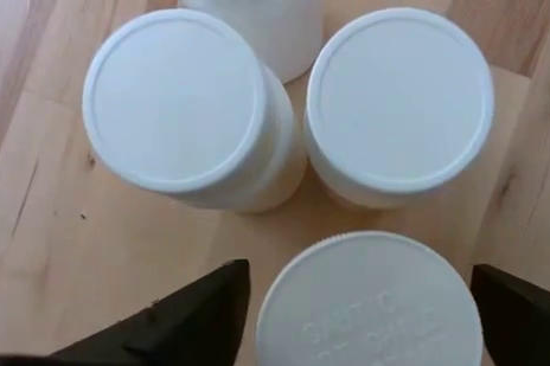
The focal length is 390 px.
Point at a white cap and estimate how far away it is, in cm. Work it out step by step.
Location: (370, 329)
Edge pixels: (257, 328), (480, 328)
Apparent span = 480 - 257 = 223 px
True span ≈ 4.3 cm
Distance from the camera = focal length × true span / apparent span = 390 × 4.3 / 223 = 7.5 cm
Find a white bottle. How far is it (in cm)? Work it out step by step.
Location: (193, 135)
Edge pixels: (171, 195), (227, 26)
Apparent span = √((227 - 171)² + (195 - 26)²) = 178 px
True span ≈ 3.4 cm
Distance from the camera = focal length × true span / apparent span = 390 × 3.4 / 178 = 7.4 cm
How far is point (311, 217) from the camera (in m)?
0.143
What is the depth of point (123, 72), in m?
0.072
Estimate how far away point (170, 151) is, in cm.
7.0
